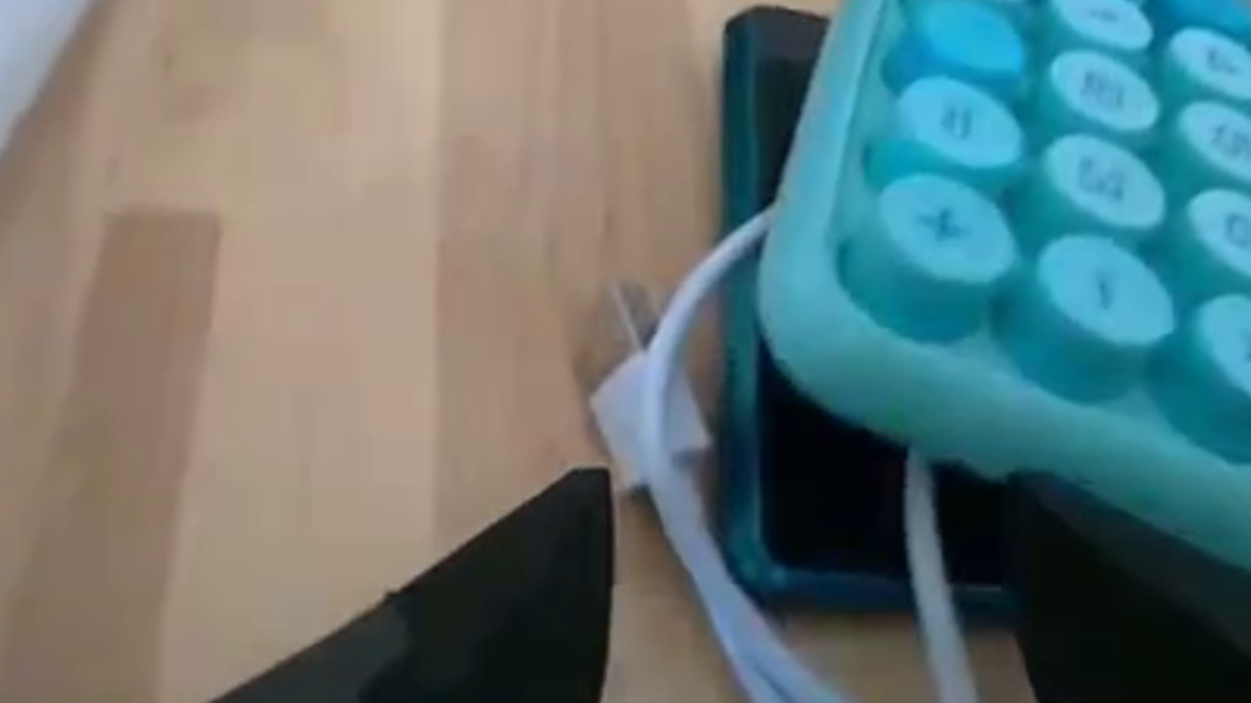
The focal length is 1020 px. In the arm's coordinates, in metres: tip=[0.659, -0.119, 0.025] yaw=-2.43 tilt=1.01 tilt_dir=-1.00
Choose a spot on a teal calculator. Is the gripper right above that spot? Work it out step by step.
Teal calculator: at (1196, 192)
Spot straight below the gripper: (767, 595)
Error right in the picture ≈ 0.052 m
Error up in the picture ≈ 0.049 m
Picture right, in the arm's axes = (cos(yaw), sin(yaw)) = (cos(-2.43), sin(-2.43)) = (-0.757, -0.653)
Picture up, in the arm's axes = (-sin(yaw), cos(yaw)) = (0.653, -0.757)
Move = error right · picture right + error up · picture up = 0.052 · (-0.757, -0.653) + 0.049 · (0.653, -0.757) = (-0.007, -0.071) m
New position = tip + move = (0.659, -0.119) + (-0.007, -0.071) = (0.652, -0.190) m
Distance to move = √((-0.007)² + (-0.071)²) = 0.071 m
Lined up (within 0.02 m)? 0.071 ≥ 0.02, so no
